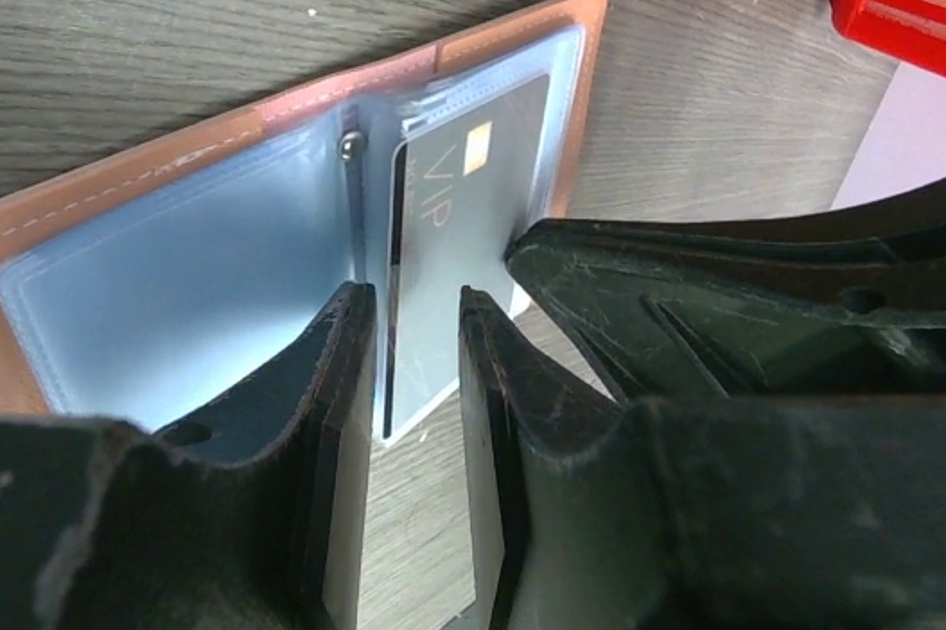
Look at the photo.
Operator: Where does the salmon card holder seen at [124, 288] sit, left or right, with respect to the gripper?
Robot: left
